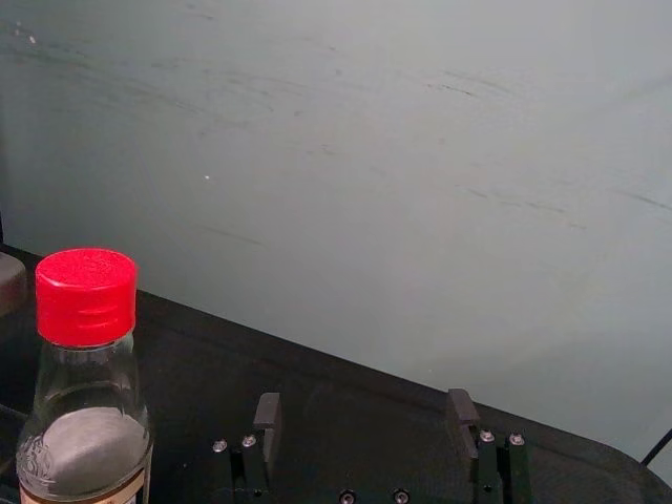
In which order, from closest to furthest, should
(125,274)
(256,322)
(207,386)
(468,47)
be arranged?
1. (125,274)
2. (207,386)
3. (468,47)
4. (256,322)

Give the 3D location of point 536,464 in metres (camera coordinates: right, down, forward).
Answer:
(0.243, 0.257, 0.497)

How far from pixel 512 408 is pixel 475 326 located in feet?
0.615

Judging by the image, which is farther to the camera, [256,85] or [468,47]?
[256,85]

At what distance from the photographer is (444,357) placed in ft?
2.384

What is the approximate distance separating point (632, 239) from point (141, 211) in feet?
2.587

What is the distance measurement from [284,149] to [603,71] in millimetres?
444

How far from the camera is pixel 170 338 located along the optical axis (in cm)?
54.1

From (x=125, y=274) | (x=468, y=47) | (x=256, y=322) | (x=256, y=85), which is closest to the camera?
(x=125, y=274)

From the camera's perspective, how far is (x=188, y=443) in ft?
1.410

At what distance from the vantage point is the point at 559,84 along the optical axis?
0.537m

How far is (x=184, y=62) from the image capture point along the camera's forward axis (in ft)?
2.047

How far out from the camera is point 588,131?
54.9cm

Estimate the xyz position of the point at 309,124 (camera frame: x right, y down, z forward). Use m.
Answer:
(-0.039, -0.193, 0.622)

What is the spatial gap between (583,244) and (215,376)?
1.796 ft

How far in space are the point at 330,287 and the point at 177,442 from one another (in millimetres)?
358

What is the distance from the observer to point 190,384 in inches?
19.22

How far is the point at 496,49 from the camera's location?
53.6 cm

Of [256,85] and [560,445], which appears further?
[256,85]

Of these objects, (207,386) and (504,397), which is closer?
(207,386)

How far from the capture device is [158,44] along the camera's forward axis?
622mm

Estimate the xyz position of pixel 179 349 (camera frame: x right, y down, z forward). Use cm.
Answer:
(-20.0, 12.4, 52.9)

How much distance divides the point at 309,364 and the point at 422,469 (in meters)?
0.194
